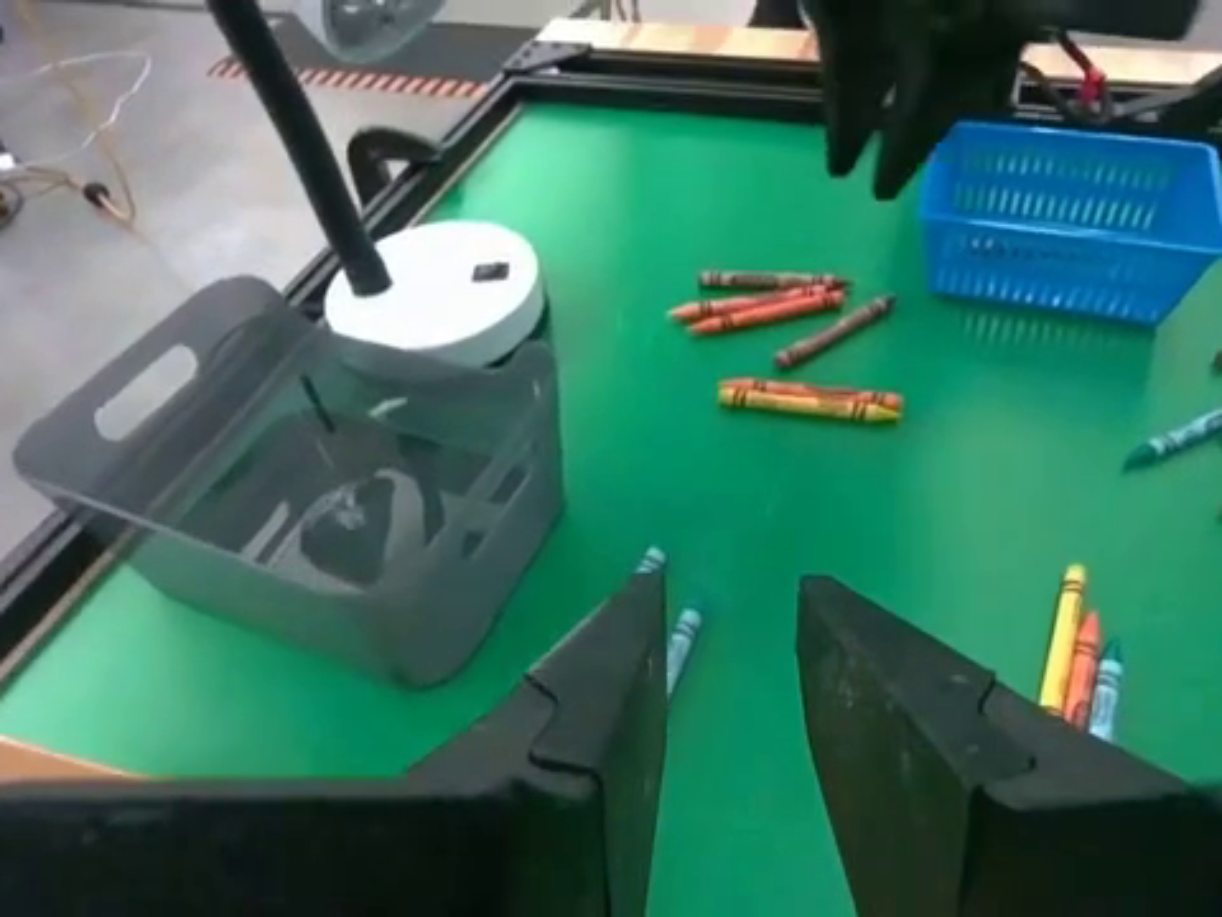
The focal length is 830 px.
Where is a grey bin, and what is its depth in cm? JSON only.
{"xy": [322, 495], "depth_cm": 41.2}
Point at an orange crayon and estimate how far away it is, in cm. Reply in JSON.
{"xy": [1085, 658], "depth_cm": 31.5}
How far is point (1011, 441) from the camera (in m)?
0.401
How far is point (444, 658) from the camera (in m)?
0.328
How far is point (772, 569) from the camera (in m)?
0.363
